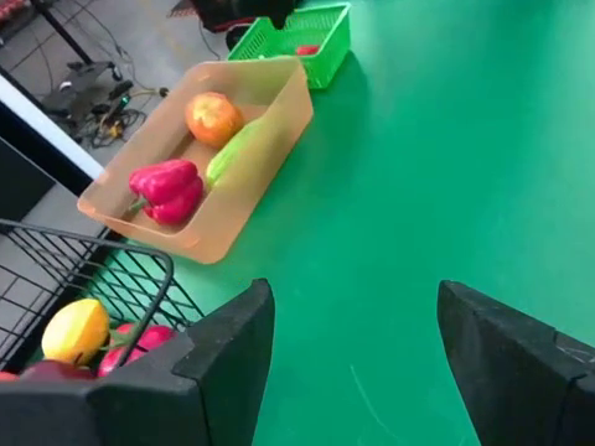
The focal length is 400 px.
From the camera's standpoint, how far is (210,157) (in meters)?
0.53

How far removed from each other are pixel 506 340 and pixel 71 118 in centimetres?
337.6

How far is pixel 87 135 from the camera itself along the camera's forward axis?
2774mm

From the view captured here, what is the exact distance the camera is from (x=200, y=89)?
1.856 ft

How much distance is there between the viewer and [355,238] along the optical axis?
0.37 meters

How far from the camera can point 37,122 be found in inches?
59.98

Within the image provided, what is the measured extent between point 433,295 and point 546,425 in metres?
0.26

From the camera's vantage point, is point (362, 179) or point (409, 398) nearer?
point (409, 398)

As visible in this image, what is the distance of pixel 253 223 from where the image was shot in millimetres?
431

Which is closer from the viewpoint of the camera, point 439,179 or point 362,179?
point 439,179

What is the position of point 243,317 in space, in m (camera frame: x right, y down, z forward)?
(-0.011, 0.019, 0.081)

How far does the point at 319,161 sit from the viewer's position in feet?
1.47

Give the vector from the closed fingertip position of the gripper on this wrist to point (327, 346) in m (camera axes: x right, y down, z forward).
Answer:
(0.008, 0.078, 0.209)

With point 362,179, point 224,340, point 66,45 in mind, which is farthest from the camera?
point 66,45

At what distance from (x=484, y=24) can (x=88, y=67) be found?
3.32 metres

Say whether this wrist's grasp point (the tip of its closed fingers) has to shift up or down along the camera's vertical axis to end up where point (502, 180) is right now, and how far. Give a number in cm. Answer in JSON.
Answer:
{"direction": "up", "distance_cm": 5.7}

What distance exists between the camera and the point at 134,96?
9.353 feet

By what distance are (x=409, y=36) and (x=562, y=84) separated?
21.2cm

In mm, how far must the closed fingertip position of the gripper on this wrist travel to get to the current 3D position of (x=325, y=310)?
234

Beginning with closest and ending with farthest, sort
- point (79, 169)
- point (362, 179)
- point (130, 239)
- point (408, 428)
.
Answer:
point (408, 428), point (362, 179), point (130, 239), point (79, 169)

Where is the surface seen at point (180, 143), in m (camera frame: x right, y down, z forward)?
(-0.159, -0.109, 0.558)

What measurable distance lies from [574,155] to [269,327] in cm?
34.2

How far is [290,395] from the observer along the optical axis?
306mm

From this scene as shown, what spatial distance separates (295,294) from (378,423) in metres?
0.13

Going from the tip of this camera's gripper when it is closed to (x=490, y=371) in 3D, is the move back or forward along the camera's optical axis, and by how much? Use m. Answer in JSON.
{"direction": "back", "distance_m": 0.032}

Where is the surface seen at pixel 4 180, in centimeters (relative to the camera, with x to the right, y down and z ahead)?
(-168.8, -24.6, 240.2)

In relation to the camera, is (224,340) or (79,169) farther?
(79,169)
